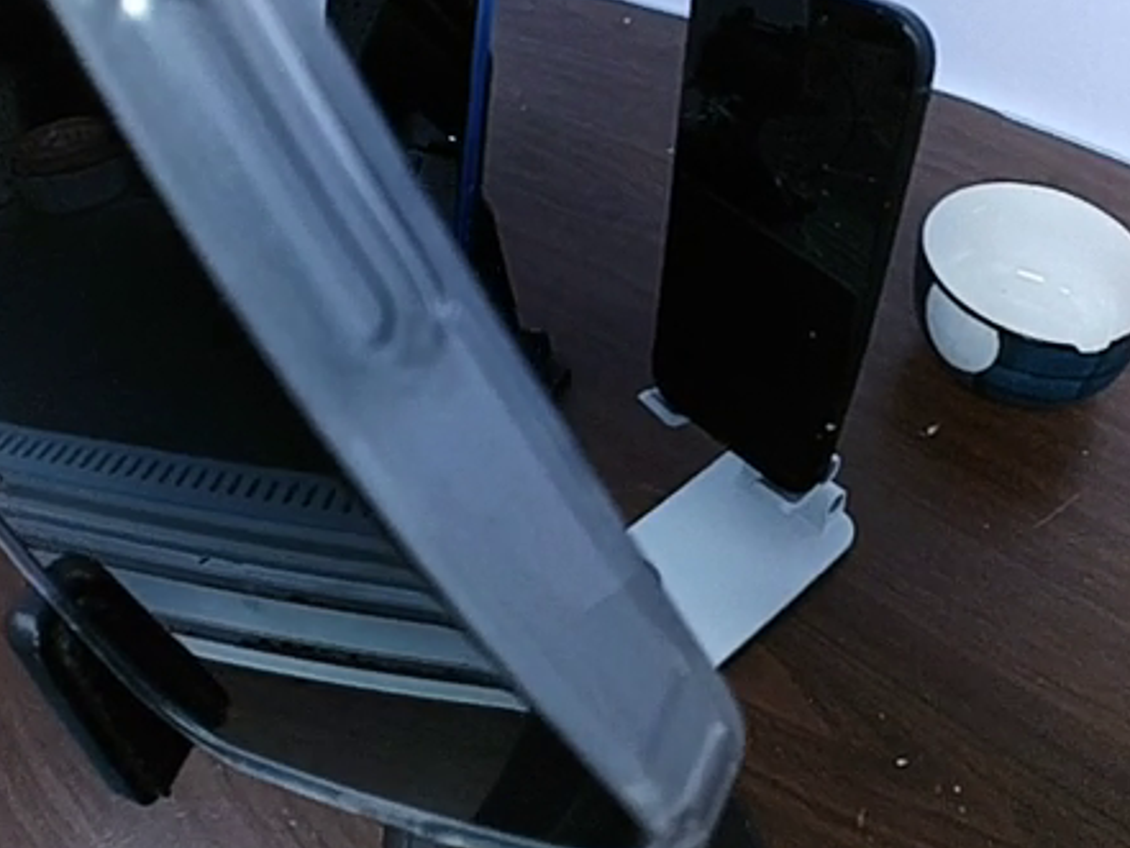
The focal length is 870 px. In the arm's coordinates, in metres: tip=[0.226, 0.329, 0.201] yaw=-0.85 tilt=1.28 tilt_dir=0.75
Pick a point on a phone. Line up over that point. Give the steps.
Phone: pixel (805, 75)
Spot straight below the gripper: below the image
Offset right in the image ~ 0.050 m
Offset up in the image ~ 0.153 m
Image right, in the arm's axes = (cos(yaw), sin(yaw)) = (cos(-0.85), sin(-0.85)) = (0.660, -0.751)
Image up, in the arm's axes = (-sin(yaw), cos(yaw)) = (0.751, 0.660)
Move = offset right * image right + offset up * image up = 0.050 * (0.660, -0.751) + 0.153 * (0.751, 0.660) = (0.148, 0.063) m
New position = tip + move = (0.226, 0.329) + (0.148, 0.063) = (0.374, 0.392) m
Length of the move = sqrt(0.148**2 + 0.063**2) = 0.161 m
Already lined up (within 0.02 m)? 0.161 >= 0.02, so no
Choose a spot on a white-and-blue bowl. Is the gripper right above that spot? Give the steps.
White-and-blue bowl: pixel (1033, 288)
Spot straight below the gripper: below the image
Offset right in the image ~ 0.196 m
Offset up in the image ~ 0.264 m
Image right, in the arm's axes = (cos(yaw), sin(yaw)) = (cos(-0.85), sin(-0.85)) = (0.660, -0.751)
Image up, in the arm's axes = (-sin(yaw), cos(yaw)) = (0.751, 0.660)
Move = offset right * image right + offset up * image up = 0.196 * (0.660, -0.751) + 0.264 * (0.751, 0.660) = (0.328, 0.027) m
New position = tip + move = (0.226, 0.329) + (0.328, 0.027) = (0.554, 0.356) m
Length of the move = sqrt(0.328**2 + 0.027**2) = 0.329 m
Lined up (within 0.02 m)? 0.329 >= 0.02, so no
